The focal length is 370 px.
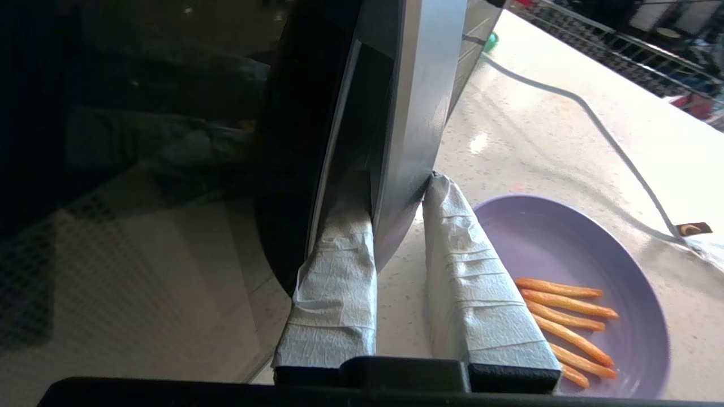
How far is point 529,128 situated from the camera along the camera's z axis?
430 millimetres

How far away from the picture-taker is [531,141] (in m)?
0.420

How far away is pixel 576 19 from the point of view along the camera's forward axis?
81.2cm

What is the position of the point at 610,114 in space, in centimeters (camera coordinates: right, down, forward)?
(32.6, -12.0, 47.5)

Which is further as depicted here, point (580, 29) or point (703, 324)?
point (580, 29)

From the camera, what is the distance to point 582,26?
812mm

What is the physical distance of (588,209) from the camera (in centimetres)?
38.5

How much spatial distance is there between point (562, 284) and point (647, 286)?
66 mm

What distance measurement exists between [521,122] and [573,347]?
0.256m

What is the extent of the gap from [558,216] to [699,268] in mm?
175

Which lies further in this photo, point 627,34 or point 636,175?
point 627,34

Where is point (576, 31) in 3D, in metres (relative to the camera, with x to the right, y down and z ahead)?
(0.488, -0.398, 0.823)

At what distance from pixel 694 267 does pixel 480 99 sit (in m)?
0.286

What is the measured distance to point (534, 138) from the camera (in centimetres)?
42.3

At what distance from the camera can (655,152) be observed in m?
0.451

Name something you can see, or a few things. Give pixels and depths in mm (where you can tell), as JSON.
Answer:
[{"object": "cord", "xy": [593, 118]}, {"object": "lilac plate", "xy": [571, 242], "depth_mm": 345}]

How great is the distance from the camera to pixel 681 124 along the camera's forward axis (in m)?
0.496

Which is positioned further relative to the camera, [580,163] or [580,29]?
[580,29]
